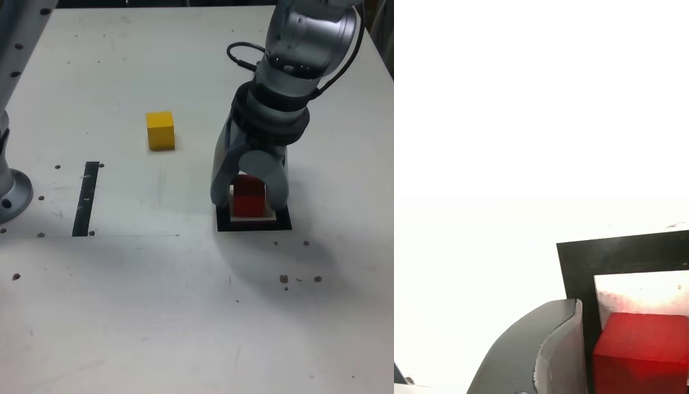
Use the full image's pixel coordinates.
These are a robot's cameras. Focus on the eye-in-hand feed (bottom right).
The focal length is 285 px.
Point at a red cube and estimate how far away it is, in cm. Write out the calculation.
Pixel: (644, 363)
Edges: (593, 362), (688, 365)
Size in pixels = √((688 − 593)² + (365 − 362)²) = 95 px
Actual size ≈ 3.9 cm
Depth = focal length × actual size / size in pixels = 285 × 3.9 / 95 = 11.7 cm
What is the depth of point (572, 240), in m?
0.142
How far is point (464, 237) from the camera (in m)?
0.159
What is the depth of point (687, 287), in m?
0.137
